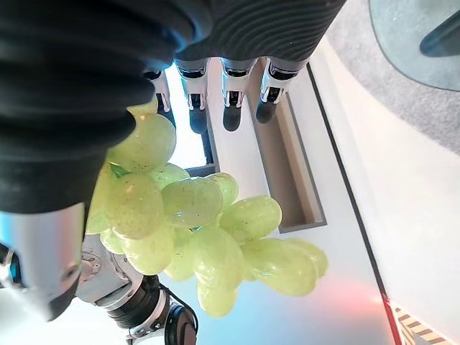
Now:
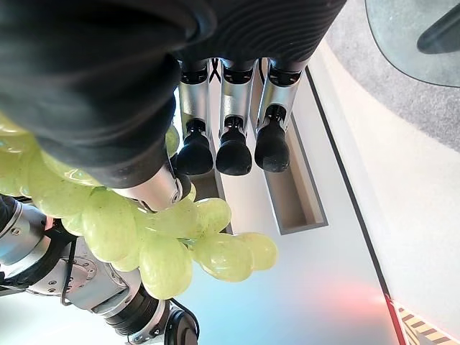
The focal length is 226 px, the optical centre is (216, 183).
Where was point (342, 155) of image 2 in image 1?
[342, 154]
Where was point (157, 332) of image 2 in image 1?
[157, 326]
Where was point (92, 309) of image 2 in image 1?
[95, 302]
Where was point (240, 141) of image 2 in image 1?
moved
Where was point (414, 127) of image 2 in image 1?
[415, 129]
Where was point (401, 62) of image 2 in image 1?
[403, 64]
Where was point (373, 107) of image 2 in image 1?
[374, 108]
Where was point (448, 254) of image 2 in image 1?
[445, 255]
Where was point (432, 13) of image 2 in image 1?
[435, 16]
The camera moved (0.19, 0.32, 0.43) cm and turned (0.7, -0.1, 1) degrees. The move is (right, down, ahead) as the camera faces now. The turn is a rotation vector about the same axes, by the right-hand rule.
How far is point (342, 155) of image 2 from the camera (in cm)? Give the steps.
Match in image 1: (342, 154)
Lens distortion: small
Without the rotation = (342, 154) rotated by (-0.7, 0.1, -1) degrees = (342, 155)
Parallax in x = 342 - 342 = 0 px, too small to triangulate
Estimated depth: about 143.3 cm
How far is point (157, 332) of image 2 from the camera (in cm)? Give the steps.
Match in image 1: (157, 326)
Lens distortion: small
Without the rotation = (157, 326) rotated by (-0.7, 0.1, -1) degrees = (160, 331)
Parallax in x = 160 - 157 = 3 px, too small to triangulate
Estimated depth: about 28.2 cm
